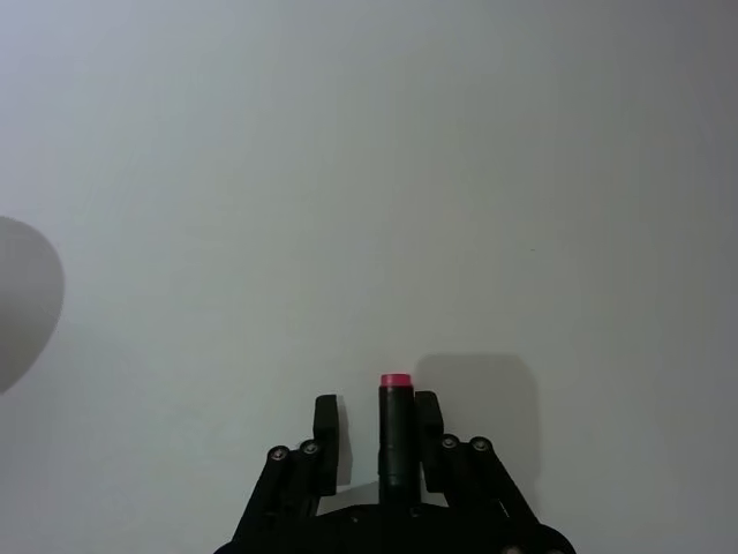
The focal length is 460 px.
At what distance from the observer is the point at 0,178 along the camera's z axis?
0.183 m

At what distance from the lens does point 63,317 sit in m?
0.173

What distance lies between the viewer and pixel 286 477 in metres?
0.143

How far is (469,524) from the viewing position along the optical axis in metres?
0.105

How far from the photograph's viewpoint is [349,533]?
0.350 ft
